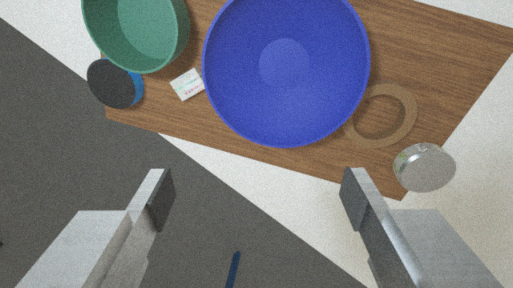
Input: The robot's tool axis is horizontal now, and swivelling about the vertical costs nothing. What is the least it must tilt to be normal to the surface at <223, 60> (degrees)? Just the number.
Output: 42
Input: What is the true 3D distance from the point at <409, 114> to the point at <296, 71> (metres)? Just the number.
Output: 0.182
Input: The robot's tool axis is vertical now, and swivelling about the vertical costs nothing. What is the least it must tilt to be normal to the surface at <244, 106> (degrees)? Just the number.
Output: 45
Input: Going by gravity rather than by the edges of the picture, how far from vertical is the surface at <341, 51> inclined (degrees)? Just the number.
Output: 45
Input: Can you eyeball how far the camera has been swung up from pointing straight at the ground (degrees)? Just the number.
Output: 30
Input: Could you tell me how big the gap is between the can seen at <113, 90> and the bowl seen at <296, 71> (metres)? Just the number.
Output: 0.142
